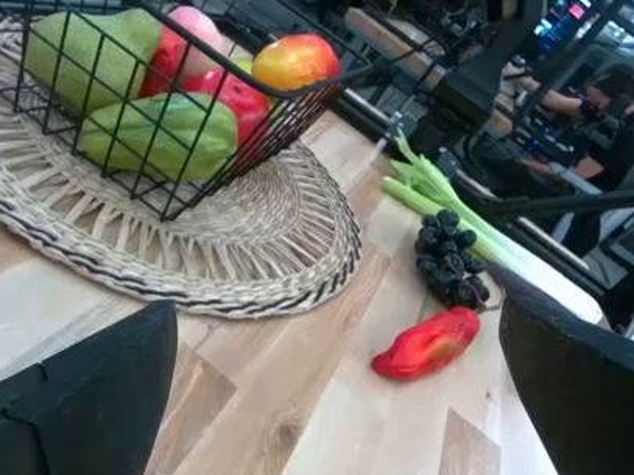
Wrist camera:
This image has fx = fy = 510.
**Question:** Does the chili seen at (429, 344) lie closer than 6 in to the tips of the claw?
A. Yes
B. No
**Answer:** B

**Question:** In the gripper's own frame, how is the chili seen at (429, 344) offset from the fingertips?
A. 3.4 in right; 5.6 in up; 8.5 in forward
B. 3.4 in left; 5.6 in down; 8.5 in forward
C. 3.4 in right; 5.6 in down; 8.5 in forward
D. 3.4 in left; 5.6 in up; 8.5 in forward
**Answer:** C

